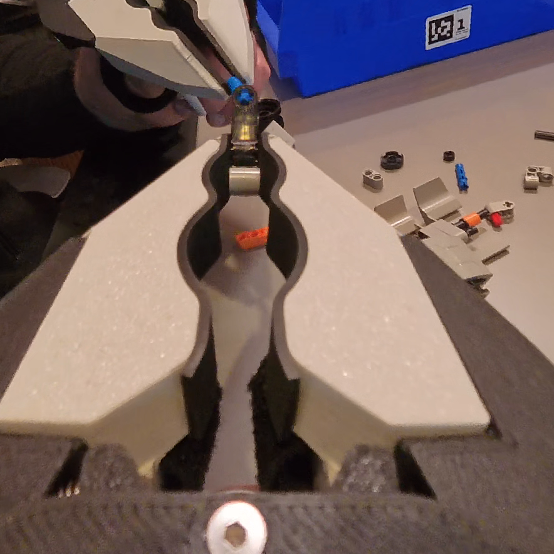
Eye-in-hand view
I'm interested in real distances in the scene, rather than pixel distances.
(1) Distance of the spot at (223, 341) relative to the spot at (73, 109)?
Solution: Roughly 217 mm in a straight line.
(2) Distance of the spot at (64, 136) relative to the spot at (217, 13)?
Solution: Roughly 275 mm in a straight line.
(3) Distance of the spot at (8, 109) relative to the spot at (321, 470)?
Solution: Roughly 346 mm in a straight line.
(4) Could you estimate how far the spot at (8, 109) is from the camera?
Solution: Estimated at 370 mm.
(5) Camera distance of the spot at (321, 470)?
Solution: 229 mm or so.
(6) The spot at (147, 66) is how far from the camera?
Solution: 165 mm or so.
(7) the spot at (217, 13) or the spot at (64, 136) nearer to camera
Solution: Pretty sure it's the spot at (217, 13).
(8) How far back from the lens is the spot at (223, 341)?
Solution: 280 mm.
